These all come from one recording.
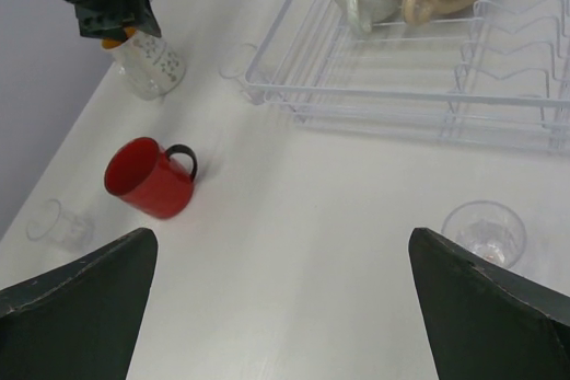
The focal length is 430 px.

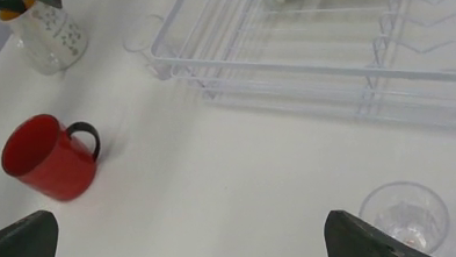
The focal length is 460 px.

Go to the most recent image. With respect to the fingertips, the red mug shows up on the left side of the frame.
